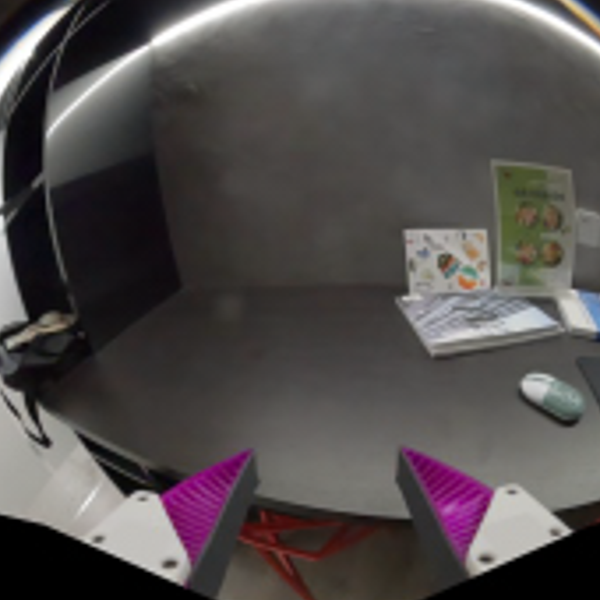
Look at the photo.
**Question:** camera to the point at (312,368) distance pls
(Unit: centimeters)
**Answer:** 46.9 centimeters

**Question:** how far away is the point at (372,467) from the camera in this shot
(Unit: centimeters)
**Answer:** 28.0 centimeters

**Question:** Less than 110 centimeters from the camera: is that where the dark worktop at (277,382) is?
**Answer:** Yes

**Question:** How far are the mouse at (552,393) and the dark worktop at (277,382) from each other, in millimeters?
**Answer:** 395 millimeters

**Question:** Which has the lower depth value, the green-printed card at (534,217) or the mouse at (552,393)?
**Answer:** The mouse

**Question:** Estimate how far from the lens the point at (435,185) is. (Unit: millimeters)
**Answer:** 636 millimeters

